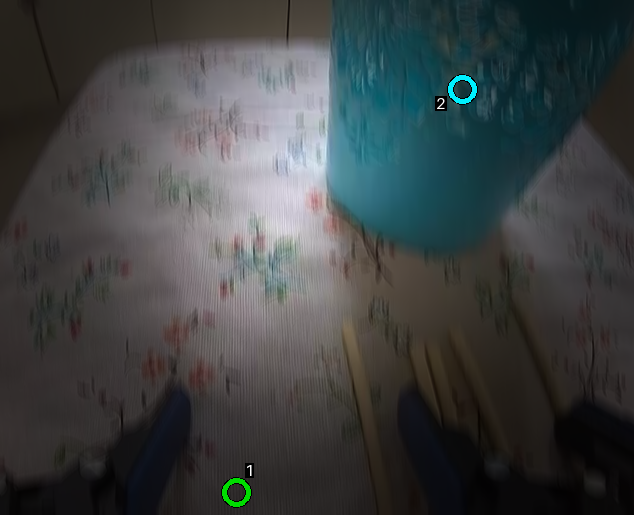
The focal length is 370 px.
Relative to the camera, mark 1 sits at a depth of 9.8 centimetres.
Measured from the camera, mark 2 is 9.7 centimetres away.
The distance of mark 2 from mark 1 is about 14.4 centimetres.
